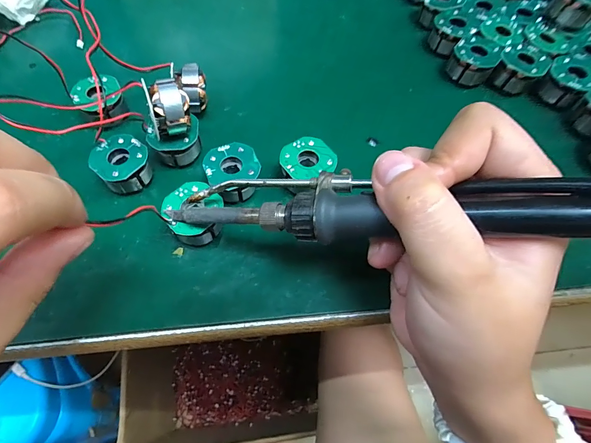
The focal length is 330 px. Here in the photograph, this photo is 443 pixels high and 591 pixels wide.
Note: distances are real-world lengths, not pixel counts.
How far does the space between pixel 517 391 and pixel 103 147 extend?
0.744 feet

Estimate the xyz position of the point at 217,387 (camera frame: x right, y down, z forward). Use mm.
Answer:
(-185, 390, 766)

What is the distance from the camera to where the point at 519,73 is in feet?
0.807

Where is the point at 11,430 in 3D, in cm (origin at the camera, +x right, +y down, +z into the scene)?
(-36.7, 27.1, 39.8)

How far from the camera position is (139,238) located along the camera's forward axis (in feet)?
0.601

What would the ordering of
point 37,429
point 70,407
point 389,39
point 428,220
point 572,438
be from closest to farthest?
point 428,220 < point 572,438 < point 389,39 < point 37,429 < point 70,407

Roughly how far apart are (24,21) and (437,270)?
14.46 inches

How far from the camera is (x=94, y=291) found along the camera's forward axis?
0.166 m

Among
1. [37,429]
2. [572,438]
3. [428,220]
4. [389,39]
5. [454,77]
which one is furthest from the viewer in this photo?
[37,429]

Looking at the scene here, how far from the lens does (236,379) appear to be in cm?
75.6

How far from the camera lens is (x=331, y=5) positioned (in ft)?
0.976

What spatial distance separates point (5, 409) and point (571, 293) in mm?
605

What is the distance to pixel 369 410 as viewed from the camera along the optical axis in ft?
1.186

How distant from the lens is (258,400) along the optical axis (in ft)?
2.512

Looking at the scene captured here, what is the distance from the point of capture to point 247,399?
0.753 metres

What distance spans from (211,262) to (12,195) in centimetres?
12.0

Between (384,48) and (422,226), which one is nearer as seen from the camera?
(422,226)

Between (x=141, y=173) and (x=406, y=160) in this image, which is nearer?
(x=406, y=160)

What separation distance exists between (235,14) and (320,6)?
78mm

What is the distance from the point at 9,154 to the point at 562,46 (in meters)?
0.331

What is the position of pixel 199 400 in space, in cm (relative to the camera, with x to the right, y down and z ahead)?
(-22.9, 42.4, 77.1)

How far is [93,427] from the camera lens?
19.41 inches
